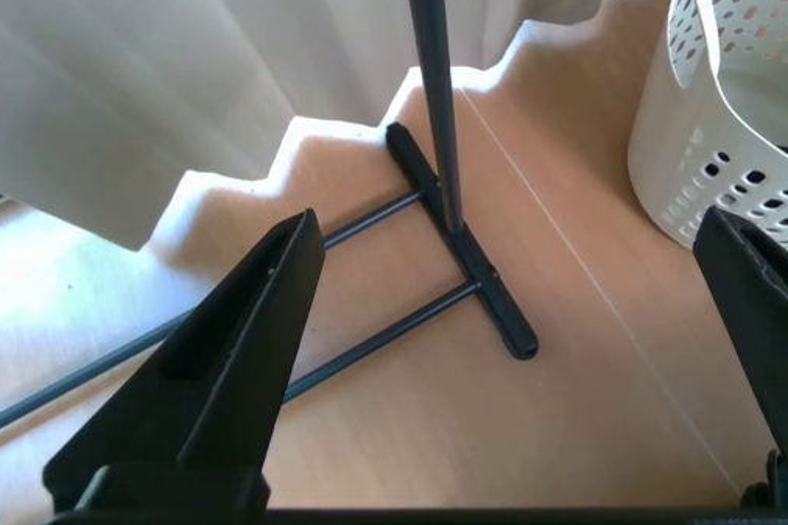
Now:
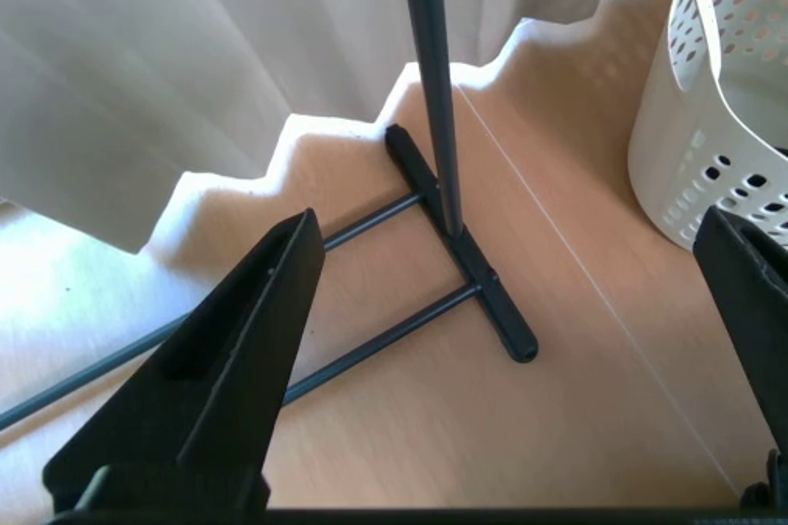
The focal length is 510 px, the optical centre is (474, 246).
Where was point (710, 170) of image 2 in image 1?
[710, 167]
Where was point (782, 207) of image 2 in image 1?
[781, 204]
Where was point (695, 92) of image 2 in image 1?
[694, 89]
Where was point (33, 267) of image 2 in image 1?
[36, 265]
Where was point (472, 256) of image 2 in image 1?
[473, 254]
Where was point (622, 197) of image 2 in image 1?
[622, 194]
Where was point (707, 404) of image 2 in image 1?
[707, 401]
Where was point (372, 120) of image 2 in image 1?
[376, 124]
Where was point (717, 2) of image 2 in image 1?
[716, 0]
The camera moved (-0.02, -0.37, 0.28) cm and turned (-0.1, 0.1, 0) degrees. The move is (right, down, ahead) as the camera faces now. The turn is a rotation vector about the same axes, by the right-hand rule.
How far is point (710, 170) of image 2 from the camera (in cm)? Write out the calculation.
In image 1: (710, 167)
Lens distortion: small
Without the rotation = (710, 167) rotated by (0.1, -0.1, 0) degrees = (709, 166)
Shift in y = 166 - 170 = -4 px, too small to triangulate
Estimated depth ≈ 52.8 cm
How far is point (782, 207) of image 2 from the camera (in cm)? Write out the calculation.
In image 1: (781, 204)
Lens distortion: small
Without the rotation = (781, 204) rotated by (0.1, -0.1, 0) degrees = (780, 203)
Shift in y = 203 - 207 = -4 px, too small to triangulate
Estimated depth ≈ 50.2 cm
